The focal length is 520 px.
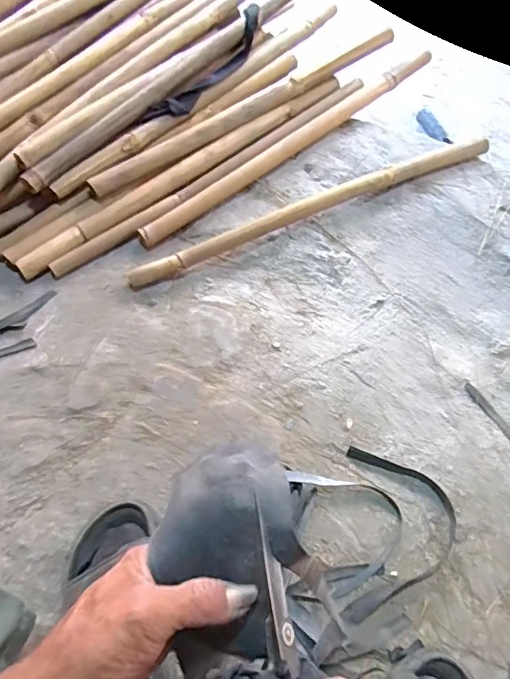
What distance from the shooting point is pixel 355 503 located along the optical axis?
0.648 metres

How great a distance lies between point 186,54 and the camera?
0.949 meters

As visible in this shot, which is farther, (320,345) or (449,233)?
(449,233)

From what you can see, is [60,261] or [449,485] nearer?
[449,485]

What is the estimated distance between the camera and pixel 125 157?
86.2cm

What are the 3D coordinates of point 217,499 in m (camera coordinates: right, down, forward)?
(-0.024, 0.103, 0.336)

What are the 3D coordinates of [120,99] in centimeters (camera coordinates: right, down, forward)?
(-22.6, -40.7, 88.4)

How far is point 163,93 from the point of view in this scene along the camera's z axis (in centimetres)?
90.0

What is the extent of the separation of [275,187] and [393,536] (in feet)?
1.947

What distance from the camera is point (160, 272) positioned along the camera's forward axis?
80.1 cm

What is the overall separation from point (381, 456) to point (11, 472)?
47.2 centimetres

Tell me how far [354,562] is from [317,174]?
639 millimetres

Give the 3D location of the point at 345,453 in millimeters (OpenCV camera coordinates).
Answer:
(118, 148, 679)

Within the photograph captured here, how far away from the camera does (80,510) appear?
640 mm

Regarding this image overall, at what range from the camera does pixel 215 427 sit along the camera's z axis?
2.273 feet

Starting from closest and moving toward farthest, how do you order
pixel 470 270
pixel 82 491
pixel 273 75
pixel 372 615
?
pixel 372 615 → pixel 82 491 → pixel 470 270 → pixel 273 75

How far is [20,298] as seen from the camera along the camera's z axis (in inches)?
31.29

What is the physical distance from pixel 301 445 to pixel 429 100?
1.253 metres

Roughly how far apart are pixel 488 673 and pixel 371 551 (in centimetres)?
17.0

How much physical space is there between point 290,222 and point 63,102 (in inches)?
16.66

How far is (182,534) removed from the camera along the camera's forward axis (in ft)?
1.077

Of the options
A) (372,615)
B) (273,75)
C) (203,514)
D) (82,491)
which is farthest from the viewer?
(273,75)

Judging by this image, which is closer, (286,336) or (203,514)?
(203,514)
